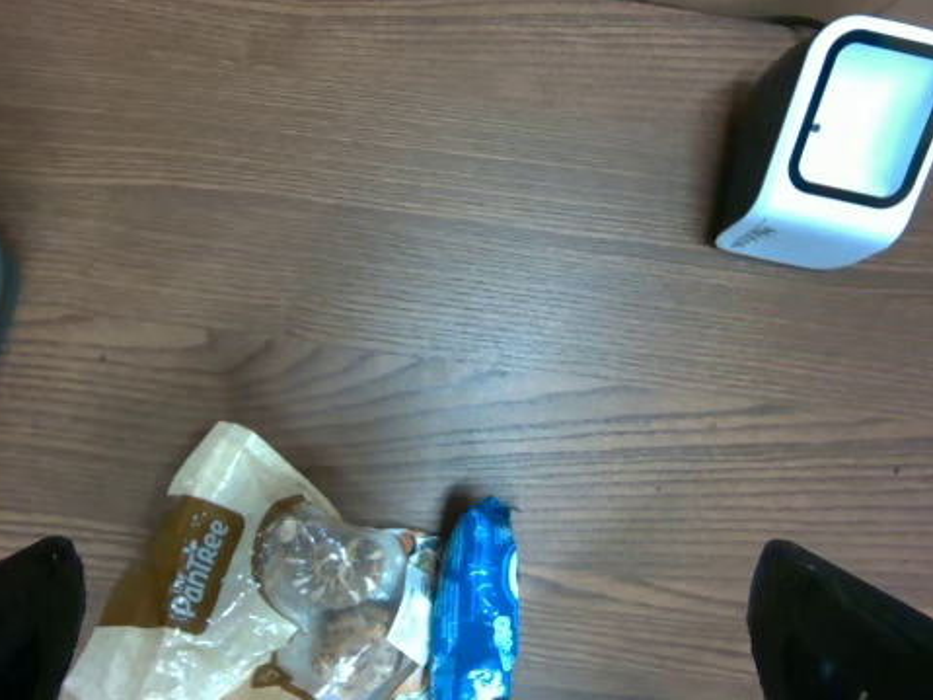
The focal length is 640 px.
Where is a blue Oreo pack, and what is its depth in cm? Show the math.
Location: (476, 595)
Opposite edges: (437, 598), (517, 601)
Apparent size = sqrt((517 - 437)^2 + (601 - 598)^2) = 80 px
Actual size: about 4.4 cm
Distance = focal length * actual size / apparent size = 640 * 4.4 / 80 = 35.2 cm
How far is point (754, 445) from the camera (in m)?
0.41
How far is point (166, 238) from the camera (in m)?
0.40
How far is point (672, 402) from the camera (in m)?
0.41
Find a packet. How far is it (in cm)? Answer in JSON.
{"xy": [269, 609], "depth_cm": 34.9}
